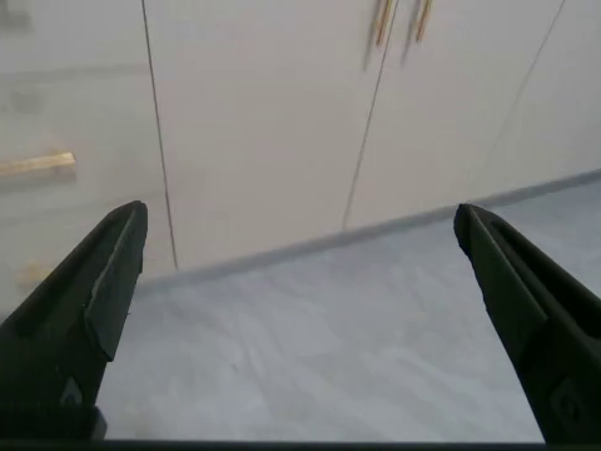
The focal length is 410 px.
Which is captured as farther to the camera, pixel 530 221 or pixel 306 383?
pixel 530 221

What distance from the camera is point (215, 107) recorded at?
0.69 meters

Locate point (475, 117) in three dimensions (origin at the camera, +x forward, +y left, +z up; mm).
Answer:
(1013, -419, 262)

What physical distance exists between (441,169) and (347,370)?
1.885 ft

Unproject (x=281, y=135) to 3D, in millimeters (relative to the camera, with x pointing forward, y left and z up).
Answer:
(792, 38, 174)

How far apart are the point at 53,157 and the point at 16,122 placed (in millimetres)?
72

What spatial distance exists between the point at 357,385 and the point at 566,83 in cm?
91.5

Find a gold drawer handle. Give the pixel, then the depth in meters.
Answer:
(16, 165), 0.590 meters

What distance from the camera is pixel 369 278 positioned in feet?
3.40

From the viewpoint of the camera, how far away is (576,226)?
4.352 feet

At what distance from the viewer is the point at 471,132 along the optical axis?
3.441ft

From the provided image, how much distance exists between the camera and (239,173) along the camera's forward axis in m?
0.81

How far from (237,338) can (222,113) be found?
0.48 metres

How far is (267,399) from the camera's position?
2.688 ft

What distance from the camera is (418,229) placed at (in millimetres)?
1168

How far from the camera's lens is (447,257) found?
113.2cm

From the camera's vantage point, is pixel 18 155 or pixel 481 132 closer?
pixel 18 155

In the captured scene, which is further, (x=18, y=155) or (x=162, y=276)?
(x=162, y=276)
